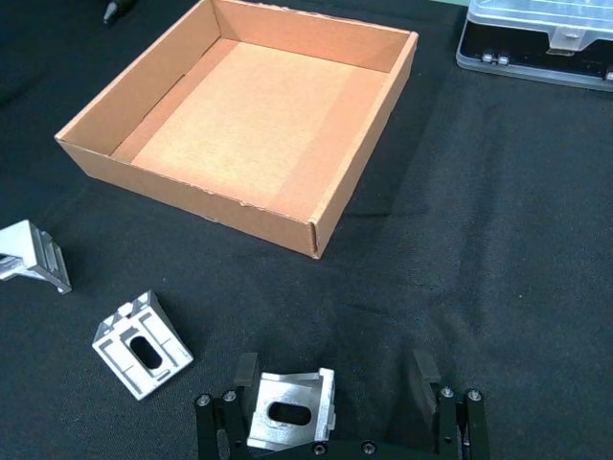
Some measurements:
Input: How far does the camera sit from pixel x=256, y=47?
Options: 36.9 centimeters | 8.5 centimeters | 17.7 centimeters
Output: 36.9 centimeters
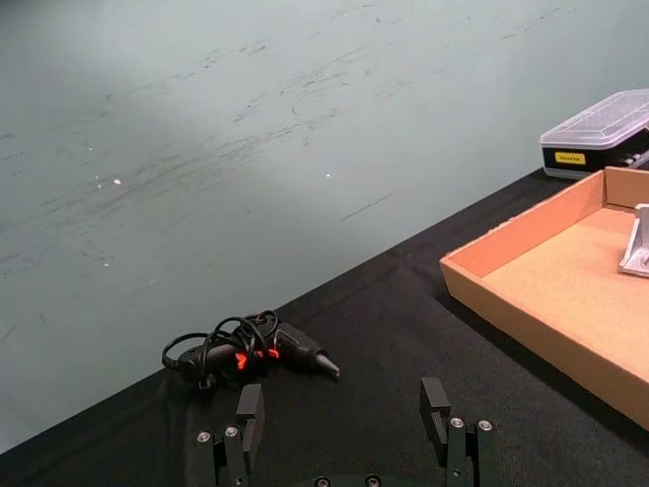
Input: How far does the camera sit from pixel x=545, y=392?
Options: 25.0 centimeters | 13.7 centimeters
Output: 25.0 centimeters
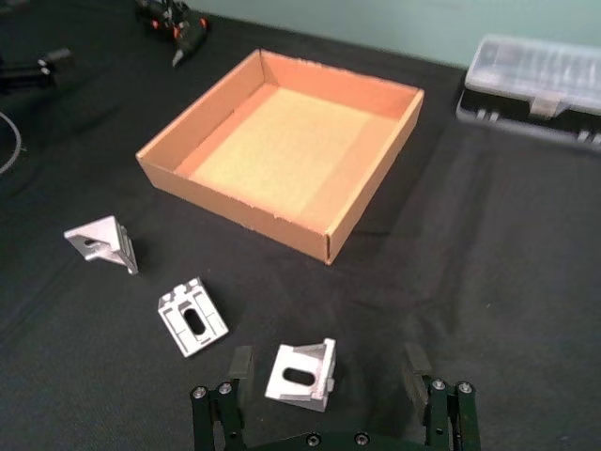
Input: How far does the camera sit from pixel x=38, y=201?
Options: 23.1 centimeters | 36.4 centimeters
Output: 36.4 centimeters
